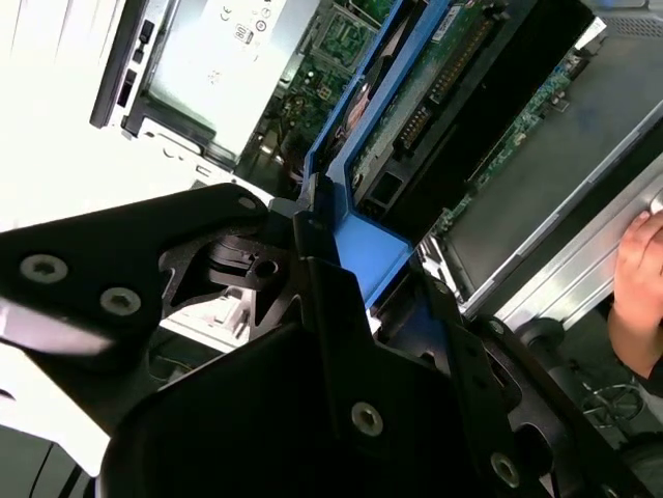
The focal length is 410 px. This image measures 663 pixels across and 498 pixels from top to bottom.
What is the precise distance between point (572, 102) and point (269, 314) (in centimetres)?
42.1

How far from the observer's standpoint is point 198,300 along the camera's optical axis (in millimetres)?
104

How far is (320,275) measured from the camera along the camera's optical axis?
9.3 centimetres

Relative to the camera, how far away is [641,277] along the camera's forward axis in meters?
0.501

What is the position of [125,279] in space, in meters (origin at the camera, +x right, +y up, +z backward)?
(-0.036, -0.006, -0.071)

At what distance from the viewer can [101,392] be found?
0.065 meters

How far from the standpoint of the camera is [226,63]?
0.906 ft

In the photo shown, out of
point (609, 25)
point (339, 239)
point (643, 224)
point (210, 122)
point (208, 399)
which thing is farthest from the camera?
point (643, 224)

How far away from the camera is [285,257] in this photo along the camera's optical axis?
0.361ft

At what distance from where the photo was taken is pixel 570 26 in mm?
100

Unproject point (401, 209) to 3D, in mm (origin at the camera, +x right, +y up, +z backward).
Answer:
(22, 12, -126)

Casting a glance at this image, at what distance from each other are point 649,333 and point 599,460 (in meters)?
0.659

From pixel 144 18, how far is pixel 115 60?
34mm

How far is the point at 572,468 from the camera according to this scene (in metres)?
0.089

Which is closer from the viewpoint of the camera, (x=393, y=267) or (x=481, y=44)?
(x=481, y=44)

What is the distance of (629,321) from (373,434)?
0.681m

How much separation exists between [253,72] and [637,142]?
276mm

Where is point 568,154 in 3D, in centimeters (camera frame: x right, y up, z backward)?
(20.9, 8.1, -35.6)

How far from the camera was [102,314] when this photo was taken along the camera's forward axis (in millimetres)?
64

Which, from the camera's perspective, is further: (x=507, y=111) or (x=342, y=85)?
(x=342, y=85)

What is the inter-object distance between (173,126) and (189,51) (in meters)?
0.051

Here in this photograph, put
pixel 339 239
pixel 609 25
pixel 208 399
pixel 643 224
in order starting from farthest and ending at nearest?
pixel 643 224 → pixel 609 25 → pixel 339 239 → pixel 208 399

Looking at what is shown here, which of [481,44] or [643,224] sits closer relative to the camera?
[481,44]
